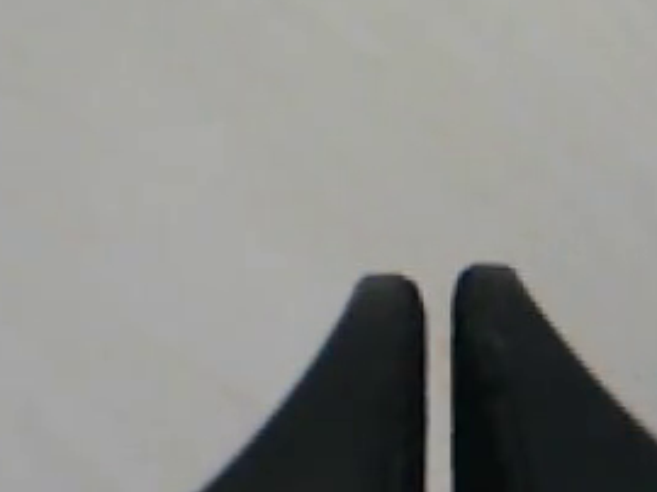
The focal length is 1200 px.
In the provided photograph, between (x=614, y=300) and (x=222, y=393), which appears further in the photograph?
(x=614, y=300)

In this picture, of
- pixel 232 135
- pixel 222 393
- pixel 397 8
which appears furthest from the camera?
pixel 397 8

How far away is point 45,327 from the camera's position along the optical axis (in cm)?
28.2

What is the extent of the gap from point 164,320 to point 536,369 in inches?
8.65

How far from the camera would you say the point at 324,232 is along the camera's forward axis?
36.0 cm

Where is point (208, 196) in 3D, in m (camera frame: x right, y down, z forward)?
(-0.033, -0.014, 0.333)

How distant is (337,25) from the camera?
404mm

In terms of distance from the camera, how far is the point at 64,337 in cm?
28.5

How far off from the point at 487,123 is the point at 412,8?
52 millimetres

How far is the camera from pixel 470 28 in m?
0.47

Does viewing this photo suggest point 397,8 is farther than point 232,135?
Yes

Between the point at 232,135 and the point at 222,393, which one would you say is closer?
the point at 222,393

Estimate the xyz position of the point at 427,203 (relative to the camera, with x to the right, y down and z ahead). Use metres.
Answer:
(0.033, -0.014, 0.401)

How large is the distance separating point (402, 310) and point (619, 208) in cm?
40.4

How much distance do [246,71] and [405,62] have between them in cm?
8.1

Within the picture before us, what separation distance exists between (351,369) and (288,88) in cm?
28.4

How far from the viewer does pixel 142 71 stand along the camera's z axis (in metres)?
0.33

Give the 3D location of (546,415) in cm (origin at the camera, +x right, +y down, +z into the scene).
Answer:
(1.6, 1.2, 8.8)

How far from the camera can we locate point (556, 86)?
0.50 metres

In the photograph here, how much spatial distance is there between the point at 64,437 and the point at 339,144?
0.14 metres

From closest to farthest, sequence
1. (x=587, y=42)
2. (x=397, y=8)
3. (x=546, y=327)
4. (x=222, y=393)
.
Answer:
1. (x=546, y=327)
2. (x=222, y=393)
3. (x=397, y=8)
4. (x=587, y=42)

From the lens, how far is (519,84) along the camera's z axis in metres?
0.48

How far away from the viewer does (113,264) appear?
0.989ft
